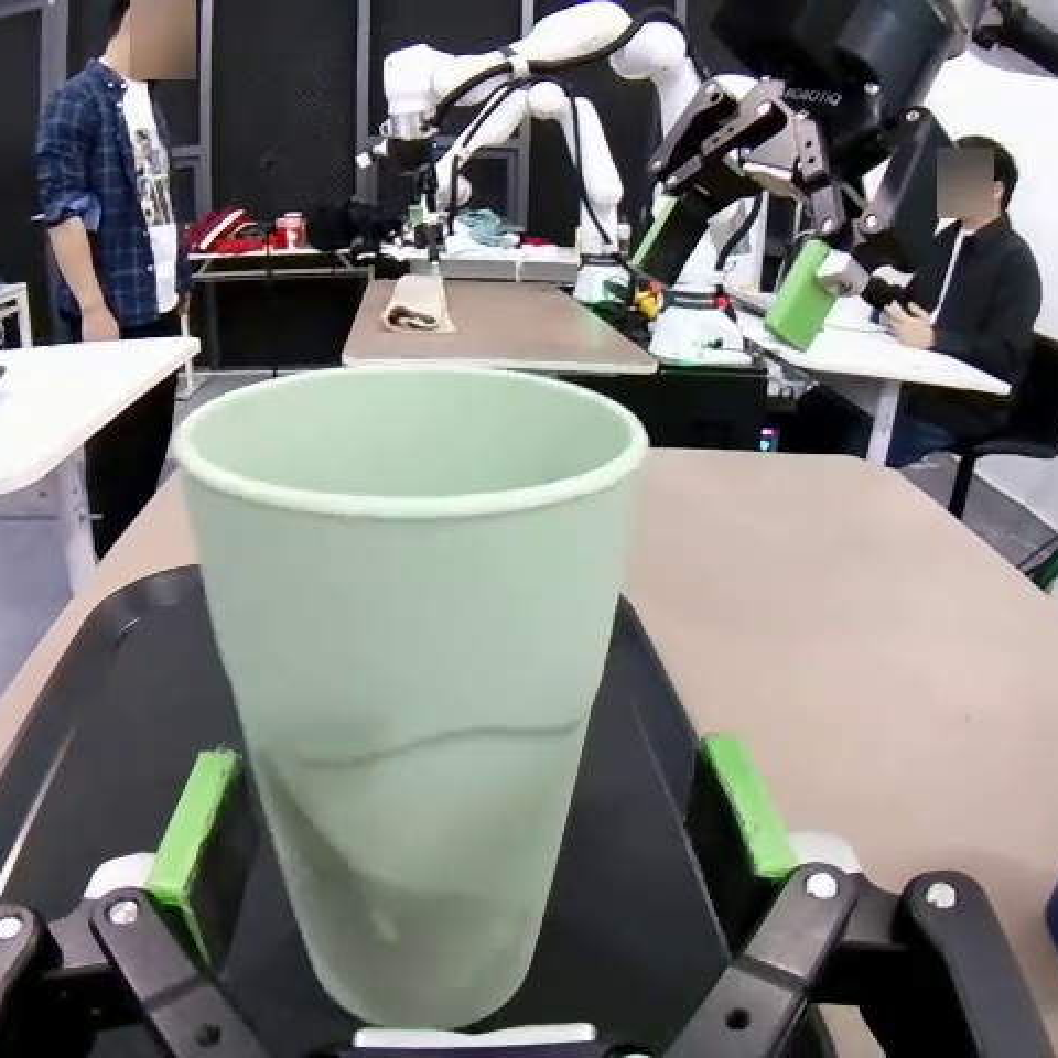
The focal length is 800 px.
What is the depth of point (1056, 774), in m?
0.280
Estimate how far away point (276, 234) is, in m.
3.715
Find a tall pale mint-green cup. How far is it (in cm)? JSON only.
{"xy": [415, 530], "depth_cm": 11.3}
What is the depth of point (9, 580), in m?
2.262
